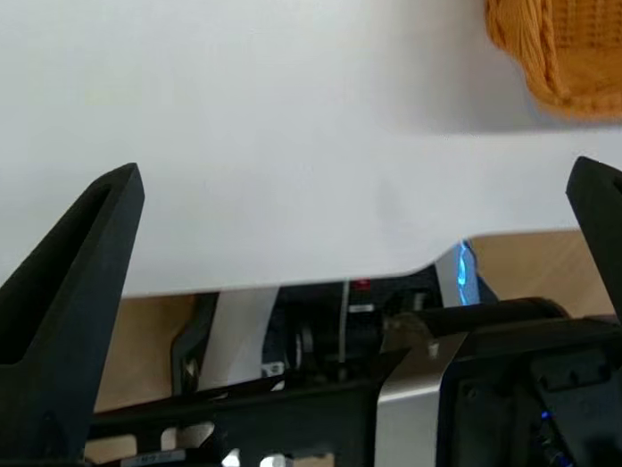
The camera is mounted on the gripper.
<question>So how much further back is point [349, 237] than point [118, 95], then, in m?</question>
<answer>approximately 0.062 metres</answer>
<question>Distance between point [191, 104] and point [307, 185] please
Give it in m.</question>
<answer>approximately 0.086 metres</answer>
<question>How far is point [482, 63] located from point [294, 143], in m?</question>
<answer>approximately 0.139 metres</answer>
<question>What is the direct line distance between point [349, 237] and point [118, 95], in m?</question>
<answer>approximately 0.165 metres</answer>
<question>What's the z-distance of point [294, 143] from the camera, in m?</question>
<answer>approximately 0.351 metres</answer>
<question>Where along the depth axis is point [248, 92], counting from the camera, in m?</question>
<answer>approximately 0.335 metres</answer>
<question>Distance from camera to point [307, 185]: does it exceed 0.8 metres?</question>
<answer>no</answer>
